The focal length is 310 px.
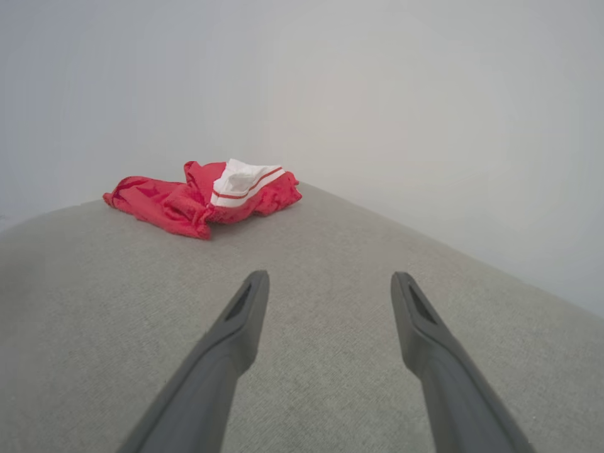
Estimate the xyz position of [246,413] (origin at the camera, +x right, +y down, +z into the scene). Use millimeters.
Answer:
(-36, 124, 207)

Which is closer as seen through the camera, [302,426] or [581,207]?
[302,426]

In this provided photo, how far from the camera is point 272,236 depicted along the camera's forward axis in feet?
1.302

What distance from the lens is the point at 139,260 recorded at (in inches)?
13.83

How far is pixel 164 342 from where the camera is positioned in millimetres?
259

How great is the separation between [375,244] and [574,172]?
33.1 centimetres

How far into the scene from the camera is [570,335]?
0.271 metres

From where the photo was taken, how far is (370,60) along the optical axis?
0.574m

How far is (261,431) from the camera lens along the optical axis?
0.647 feet

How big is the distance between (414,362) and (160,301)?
0.274 meters

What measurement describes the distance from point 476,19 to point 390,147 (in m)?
0.245

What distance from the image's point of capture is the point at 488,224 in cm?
52.6

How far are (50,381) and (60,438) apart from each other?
0.052 metres

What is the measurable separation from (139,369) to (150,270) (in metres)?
0.121

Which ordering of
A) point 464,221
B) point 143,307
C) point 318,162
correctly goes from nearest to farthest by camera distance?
1. point 143,307
2. point 464,221
3. point 318,162

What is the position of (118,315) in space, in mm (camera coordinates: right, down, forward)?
(-163, 80, 286)

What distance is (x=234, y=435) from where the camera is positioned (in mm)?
196

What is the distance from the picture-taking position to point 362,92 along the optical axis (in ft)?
1.989

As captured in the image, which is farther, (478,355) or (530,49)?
(530,49)

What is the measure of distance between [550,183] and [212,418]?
22.45 inches

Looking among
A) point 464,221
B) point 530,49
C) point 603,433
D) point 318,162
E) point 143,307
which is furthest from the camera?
point 318,162

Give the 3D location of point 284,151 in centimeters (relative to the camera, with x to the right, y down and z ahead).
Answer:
(-4.3, -18.9, 79.0)
